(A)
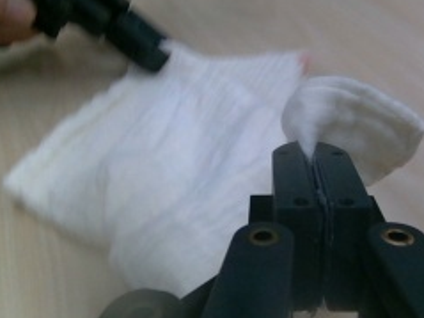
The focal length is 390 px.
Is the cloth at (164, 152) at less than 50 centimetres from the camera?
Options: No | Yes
Yes
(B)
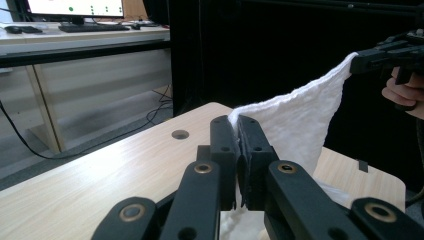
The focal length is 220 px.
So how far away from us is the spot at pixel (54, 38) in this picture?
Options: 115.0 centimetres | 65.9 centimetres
115.0 centimetres
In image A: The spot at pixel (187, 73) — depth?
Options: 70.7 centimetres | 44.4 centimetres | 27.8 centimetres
27.8 centimetres
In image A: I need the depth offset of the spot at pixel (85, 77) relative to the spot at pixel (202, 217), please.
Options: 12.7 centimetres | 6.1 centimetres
12.7 centimetres
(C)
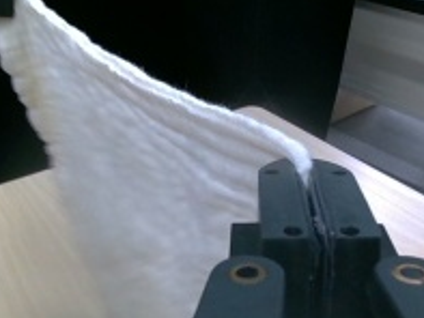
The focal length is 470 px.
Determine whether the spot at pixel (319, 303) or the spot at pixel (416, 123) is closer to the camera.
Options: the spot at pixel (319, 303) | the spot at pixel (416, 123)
the spot at pixel (319, 303)
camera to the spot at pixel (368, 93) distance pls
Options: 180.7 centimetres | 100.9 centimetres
180.7 centimetres
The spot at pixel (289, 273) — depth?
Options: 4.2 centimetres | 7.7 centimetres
7.7 centimetres
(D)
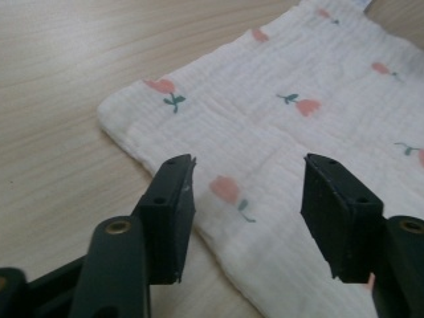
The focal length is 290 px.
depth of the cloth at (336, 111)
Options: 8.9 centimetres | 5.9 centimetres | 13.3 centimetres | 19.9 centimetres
19.9 centimetres
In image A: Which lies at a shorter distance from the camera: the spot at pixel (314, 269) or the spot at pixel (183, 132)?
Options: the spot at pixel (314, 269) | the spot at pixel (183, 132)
the spot at pixel (314, 269)
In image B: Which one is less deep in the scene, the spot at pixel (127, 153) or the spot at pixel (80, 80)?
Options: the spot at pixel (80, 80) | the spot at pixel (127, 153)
the spot at pixel (127, 153)
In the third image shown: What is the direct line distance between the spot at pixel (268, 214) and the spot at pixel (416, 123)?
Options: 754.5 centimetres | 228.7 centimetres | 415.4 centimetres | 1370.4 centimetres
228.7 centimetres
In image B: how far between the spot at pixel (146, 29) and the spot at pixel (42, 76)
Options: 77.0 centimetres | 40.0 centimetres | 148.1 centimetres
77.0 centimetres
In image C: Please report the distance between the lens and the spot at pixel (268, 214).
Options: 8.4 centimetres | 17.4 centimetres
8.4 centimetres
